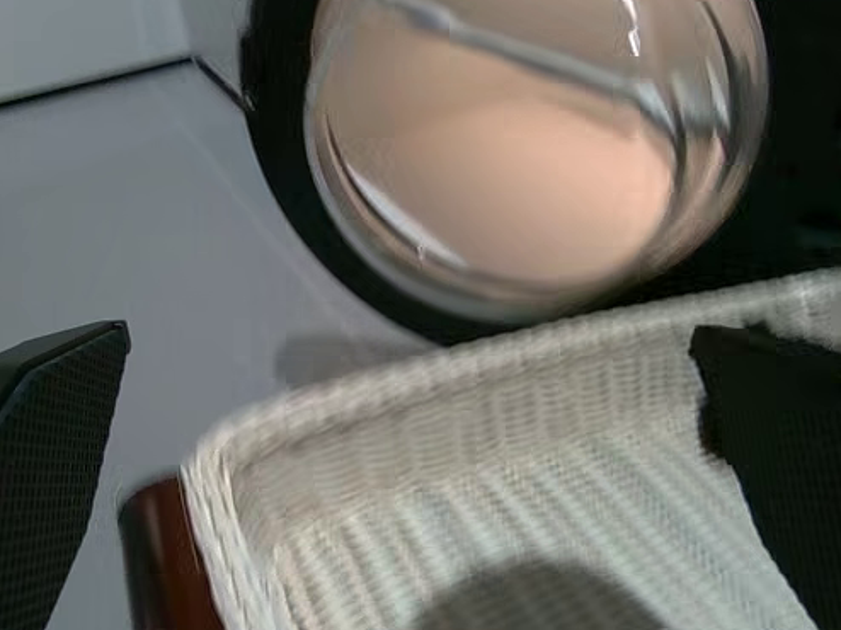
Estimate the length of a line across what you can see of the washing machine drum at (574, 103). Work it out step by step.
Physical size ≈ 33.7 cm
Endpoints: (247, 103), (765, 103)
Apparent size = 765 - 247 = 518 px
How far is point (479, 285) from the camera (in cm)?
45.0
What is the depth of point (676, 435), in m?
0.347
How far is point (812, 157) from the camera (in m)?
0.365
